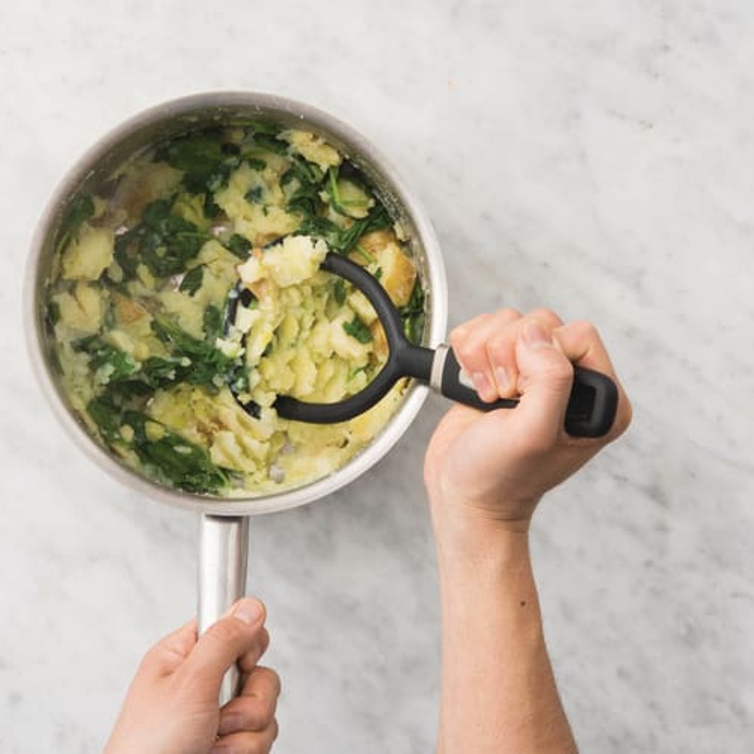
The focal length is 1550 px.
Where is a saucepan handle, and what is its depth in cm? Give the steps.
Position in the image: (222, 579)
Edges: (222, 516), (222, 703)
Apparent size = 703 - 516 = 187 px
Physical size ≈ 9.2 cm
Distance = focal length · physical size / apparent size = 1550 · 9.2 / 187 = 76.3 cm
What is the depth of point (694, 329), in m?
0.85
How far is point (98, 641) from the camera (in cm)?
87.2
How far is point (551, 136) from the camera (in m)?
0.85
